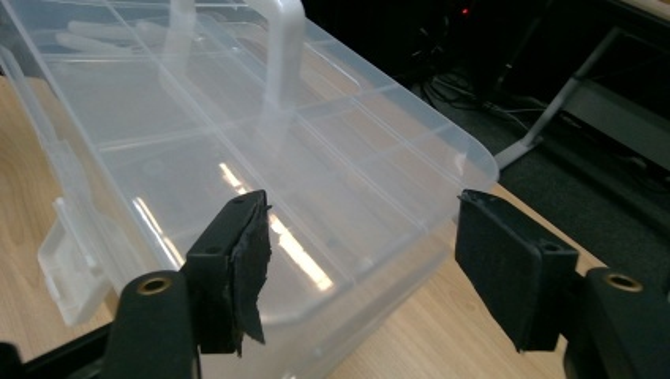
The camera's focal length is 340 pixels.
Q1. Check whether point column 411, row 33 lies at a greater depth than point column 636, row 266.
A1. Yes.

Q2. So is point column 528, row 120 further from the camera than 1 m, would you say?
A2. Yes.

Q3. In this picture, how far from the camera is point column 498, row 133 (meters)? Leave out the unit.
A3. 1.68

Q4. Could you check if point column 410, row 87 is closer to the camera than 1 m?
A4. No.

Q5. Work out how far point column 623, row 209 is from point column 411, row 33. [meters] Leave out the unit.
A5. 1.19

